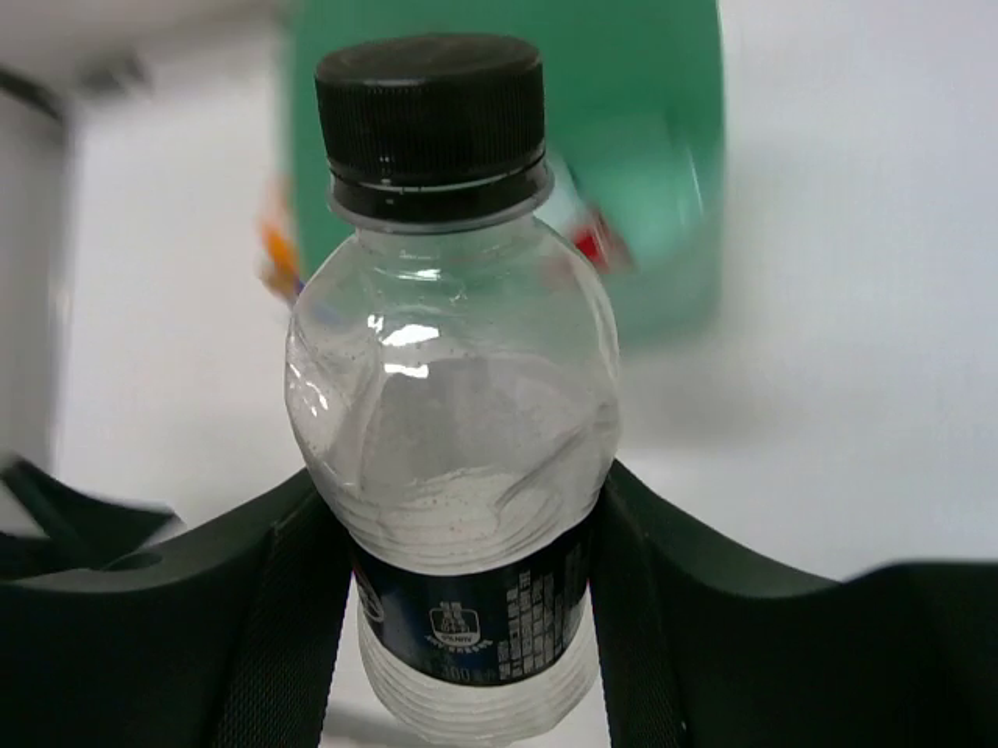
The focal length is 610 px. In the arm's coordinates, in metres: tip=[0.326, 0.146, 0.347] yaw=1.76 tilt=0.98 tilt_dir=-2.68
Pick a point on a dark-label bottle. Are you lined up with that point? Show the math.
Dark-label bottle: at (449, 421)
Going straight down, the gripper lands at: (658, 422)
Offset right in the picture: about 0.023 m (as if seen from straight overhead; perspective puts the point's pixel left of the landing spot)
Offset up in the picture: about 0.009 m
Picture right, in the arm's axes = (cos(yaw), sin(yaw)) = (cos(1.76), sin(1.76)) = (-0.188, 0.982)
Picture up, in the arm's axes = (-sin(yaw), cos(yaw)) = (-0.982, -0.188)
Move = offset right * picture right + offset up * picture up = 0.023 * (-0.188, 0.982) + 0.009 * (-0.982, -0.188) = (-0.013, 0.021) m
Goal = tip + move = (0.326, 0.146) + (-0.013, 0.021) = (0.313, 0.167) m
Distance to move = sqrt((-0.013)^2 + 0.021^2) = 0.025 m
Lined up (within 0.02 m)? 0.025 >= 0.02, so no
